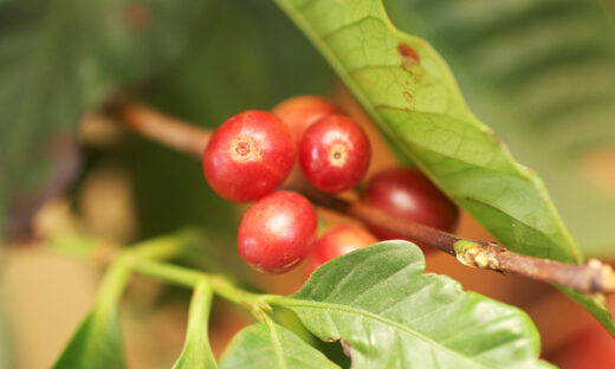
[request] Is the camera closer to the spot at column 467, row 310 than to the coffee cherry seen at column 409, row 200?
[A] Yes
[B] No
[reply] A
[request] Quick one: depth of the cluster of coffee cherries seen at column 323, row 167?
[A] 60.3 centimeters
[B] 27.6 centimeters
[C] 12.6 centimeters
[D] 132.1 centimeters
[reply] C
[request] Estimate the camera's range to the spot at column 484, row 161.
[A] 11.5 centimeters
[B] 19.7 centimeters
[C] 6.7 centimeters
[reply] A
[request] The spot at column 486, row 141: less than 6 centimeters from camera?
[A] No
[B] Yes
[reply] A
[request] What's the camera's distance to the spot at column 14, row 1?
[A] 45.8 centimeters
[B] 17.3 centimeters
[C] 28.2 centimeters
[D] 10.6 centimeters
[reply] B
